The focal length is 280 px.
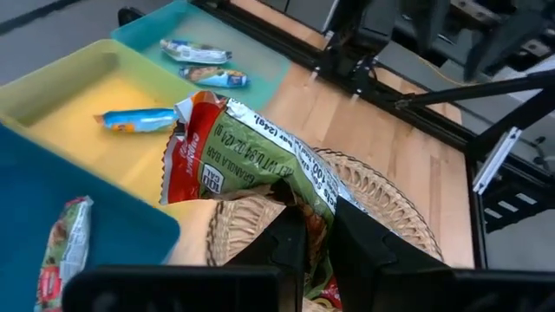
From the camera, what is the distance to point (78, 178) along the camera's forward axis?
12.64 inches

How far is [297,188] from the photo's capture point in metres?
0.085

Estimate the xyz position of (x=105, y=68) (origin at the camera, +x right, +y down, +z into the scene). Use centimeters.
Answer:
(-27.8, -14.4, 44.3)

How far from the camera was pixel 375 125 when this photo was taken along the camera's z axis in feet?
2.020

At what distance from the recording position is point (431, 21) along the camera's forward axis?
0.267 metres

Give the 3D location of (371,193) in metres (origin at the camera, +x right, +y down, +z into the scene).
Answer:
(0.163, 0.061, 0.498)

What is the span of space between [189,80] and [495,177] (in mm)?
736

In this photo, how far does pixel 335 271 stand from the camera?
0.082 m

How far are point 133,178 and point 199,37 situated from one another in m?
0.352

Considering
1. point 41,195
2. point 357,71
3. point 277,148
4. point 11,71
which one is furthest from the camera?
point 11,71

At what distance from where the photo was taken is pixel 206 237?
369 mm

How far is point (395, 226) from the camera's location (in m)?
0.473

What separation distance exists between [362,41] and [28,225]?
1.974 ft

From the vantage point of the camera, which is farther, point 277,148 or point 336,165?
point 336,165

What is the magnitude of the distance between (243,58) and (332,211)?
0.569 m

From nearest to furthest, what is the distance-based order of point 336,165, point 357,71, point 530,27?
point 530,27 → point 336,165 → point 357,71

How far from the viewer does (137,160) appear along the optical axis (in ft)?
1.302

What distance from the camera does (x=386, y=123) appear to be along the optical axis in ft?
2.068

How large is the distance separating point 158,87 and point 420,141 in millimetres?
549

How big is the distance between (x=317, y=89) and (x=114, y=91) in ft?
1.297

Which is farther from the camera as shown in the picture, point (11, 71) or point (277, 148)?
point (11, 71)

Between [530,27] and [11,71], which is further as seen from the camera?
[11,71]

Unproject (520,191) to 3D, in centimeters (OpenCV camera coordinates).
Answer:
(57.3, 7.8, 66.0)
